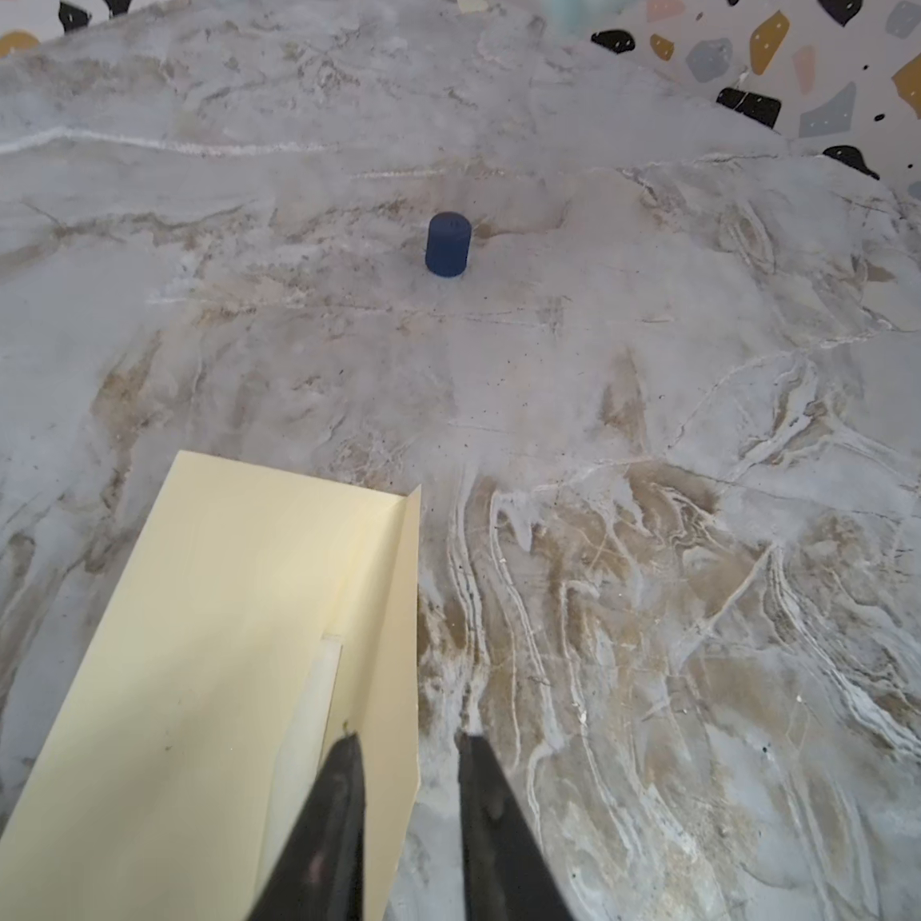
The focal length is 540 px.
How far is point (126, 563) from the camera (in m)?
0.227
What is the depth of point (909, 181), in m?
0.456
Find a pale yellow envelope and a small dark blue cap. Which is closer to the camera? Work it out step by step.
Pale yellow envelope: at (252, 646), depth ≈ 21.2 cm
Small dark blue cap: at (449, 236), depth ≈ 31.1 cm
Compare the depths: 21.2 < 31.1
Closer: pale yellow envelope
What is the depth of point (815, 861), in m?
0.194
